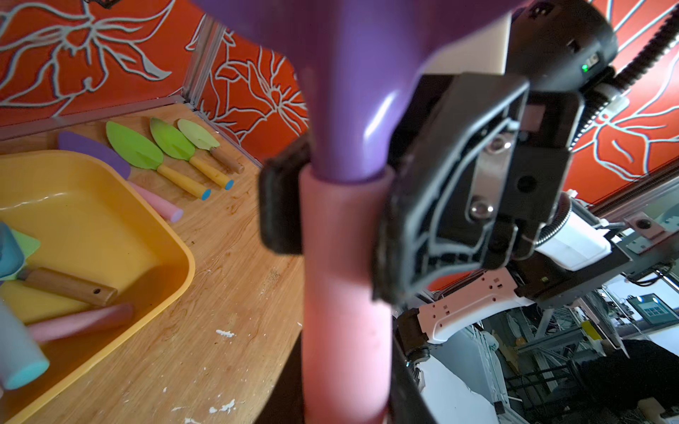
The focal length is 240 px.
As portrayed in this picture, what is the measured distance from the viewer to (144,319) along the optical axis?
27.3 cm

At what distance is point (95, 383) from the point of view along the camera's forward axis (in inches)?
10.65

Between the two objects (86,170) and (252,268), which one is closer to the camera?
(86,170)

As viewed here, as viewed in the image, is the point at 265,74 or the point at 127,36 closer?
the point at 127,36

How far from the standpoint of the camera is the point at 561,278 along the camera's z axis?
332 mm

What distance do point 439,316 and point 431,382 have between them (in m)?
0.258

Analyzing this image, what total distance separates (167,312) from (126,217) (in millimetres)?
150

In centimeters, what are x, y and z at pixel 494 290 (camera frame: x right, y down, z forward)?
(26.3, 14.0, 41.3)

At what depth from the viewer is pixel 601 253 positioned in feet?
0.968

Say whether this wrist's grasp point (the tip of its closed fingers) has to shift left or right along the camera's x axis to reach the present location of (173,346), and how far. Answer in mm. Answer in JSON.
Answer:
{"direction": "left", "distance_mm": 238}

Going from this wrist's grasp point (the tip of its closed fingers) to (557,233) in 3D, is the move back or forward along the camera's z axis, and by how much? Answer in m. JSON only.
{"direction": "forward", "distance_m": 0.175}

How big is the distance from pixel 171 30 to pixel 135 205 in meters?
0.408

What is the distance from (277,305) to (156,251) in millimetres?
221

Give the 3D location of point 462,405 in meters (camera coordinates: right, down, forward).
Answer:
(0.315, 0.499, 0.631)

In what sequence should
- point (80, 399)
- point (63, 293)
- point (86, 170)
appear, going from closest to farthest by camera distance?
point (80, 399)
point (63, 293)
point (86, 170)

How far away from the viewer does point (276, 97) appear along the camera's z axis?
660 millimetres

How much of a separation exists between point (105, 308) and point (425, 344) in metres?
0.515

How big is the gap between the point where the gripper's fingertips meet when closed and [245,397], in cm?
36.3

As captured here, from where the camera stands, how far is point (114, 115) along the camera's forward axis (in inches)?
19.34

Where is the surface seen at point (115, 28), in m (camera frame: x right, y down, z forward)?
(-0.407, -0.294, 0.422)

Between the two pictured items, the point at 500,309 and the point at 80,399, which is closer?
the point at 80,399

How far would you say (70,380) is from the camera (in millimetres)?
216

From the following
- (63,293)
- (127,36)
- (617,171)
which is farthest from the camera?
(617,171)

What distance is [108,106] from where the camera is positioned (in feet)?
1.637

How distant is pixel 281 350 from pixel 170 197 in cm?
33.8

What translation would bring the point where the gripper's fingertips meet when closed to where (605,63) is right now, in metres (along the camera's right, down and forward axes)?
(0.167, -0.135, 0.056)

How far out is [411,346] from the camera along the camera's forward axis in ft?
1.617
